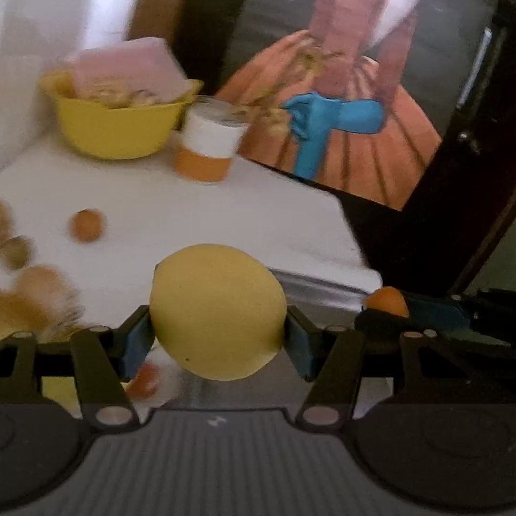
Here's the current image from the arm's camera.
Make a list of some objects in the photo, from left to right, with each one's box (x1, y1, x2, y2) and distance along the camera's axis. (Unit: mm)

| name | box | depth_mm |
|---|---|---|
| yellow plastic basin | [39, 71, 203, 160] | 401 |
| small orange fruit | [70, 210, 104, 243] | 316 |
| gray metal tray | [173, 270, 392, 419] | 256 |
| white and orange container | [175, 97, 248, 183] | 443 |
| small orange fruit | [364, 286, 409, 318] | 179 |

